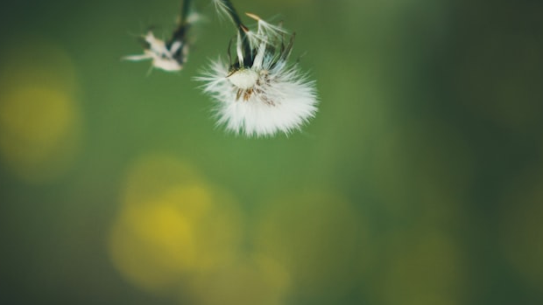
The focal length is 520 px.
In reality, the dandelion seed seen at [261, 88] is 2 cm wide.
The distance between the lens and the thin curved stem seen at [223, 0] is 8 cm.
